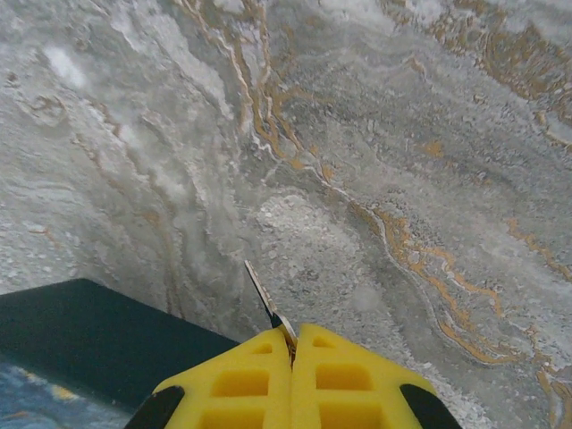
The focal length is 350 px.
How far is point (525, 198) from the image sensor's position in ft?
0.490

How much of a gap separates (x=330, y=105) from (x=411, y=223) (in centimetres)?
6.7

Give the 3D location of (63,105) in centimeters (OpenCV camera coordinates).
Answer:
(-12.2, -6.0, 18.9)

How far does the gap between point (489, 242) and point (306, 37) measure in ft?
0.416

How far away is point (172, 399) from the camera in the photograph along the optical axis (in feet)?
0.197

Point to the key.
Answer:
(264, 296)

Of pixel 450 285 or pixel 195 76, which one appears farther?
pixel 195 76

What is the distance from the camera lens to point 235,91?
0.173m

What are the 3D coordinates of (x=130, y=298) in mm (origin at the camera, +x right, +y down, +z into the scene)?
(-80, 43, 178)

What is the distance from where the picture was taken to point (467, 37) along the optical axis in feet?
0.508

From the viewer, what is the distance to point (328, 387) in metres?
0.073

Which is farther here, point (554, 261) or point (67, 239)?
point (67, 239)

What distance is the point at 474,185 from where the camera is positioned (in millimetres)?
153

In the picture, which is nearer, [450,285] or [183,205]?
[450,285]

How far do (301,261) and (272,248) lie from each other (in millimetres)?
16

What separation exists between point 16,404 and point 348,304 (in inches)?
4.84

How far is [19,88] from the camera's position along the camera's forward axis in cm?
19.5

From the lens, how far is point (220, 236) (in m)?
0.173

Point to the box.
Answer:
[81, 332]
